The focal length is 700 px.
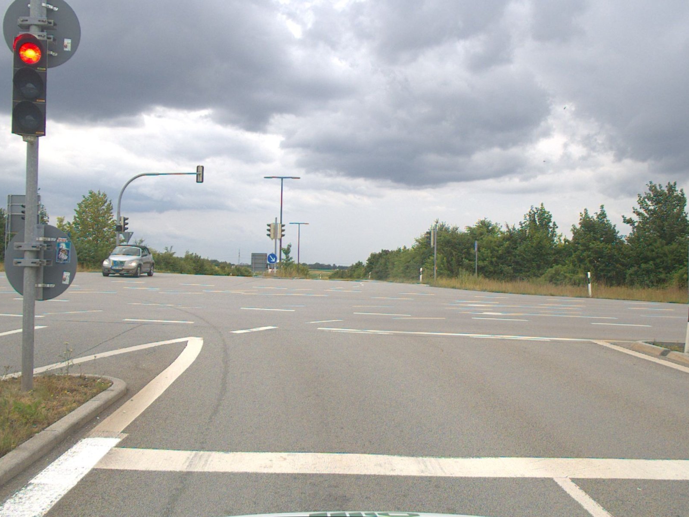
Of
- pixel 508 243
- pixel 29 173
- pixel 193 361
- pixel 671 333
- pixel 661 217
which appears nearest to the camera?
pixel 29 173

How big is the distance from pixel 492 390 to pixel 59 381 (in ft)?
15.6

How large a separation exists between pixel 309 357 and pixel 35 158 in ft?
15.7

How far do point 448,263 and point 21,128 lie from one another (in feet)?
143

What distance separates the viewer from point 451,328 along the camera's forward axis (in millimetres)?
14878

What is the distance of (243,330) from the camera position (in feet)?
43.4

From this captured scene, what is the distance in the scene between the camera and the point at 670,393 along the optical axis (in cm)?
826

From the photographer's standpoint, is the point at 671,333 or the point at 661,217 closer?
the point at 671,333

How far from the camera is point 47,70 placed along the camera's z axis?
21.6 ft

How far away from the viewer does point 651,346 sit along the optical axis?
490 inches

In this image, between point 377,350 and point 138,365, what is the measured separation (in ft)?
13.0

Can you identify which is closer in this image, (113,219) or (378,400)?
(378,400)

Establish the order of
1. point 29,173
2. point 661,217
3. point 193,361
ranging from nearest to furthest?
point 29,173 < point 193,361 < point 661,217

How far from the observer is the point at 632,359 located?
11093mm

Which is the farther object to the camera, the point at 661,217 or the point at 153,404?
the point at 661,217

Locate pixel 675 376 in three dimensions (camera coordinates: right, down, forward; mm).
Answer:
(4461, 1520, 9505)

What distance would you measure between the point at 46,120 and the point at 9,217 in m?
34.9

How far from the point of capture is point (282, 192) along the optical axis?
4895 centimetres

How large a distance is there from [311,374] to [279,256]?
32271 mm

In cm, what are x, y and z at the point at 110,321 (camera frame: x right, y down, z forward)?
(-472, 121, 1391)

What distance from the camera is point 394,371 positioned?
931cm

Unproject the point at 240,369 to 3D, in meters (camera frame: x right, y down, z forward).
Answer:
(-1.34, 1.37, 8.99)

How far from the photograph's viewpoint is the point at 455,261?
158 ft
